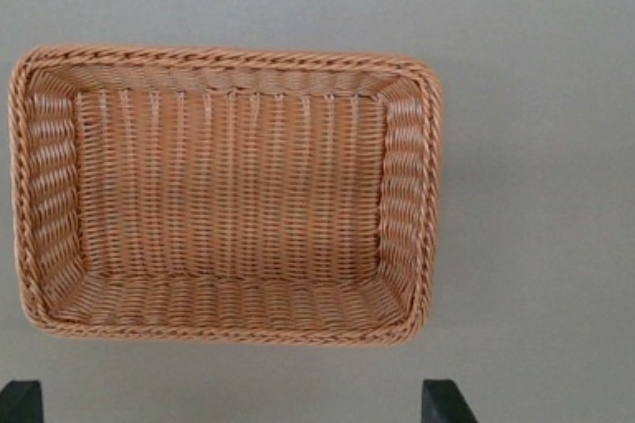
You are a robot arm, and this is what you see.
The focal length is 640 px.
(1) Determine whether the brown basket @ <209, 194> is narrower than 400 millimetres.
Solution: Yes
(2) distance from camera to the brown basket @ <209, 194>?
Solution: 57.4 centimetres
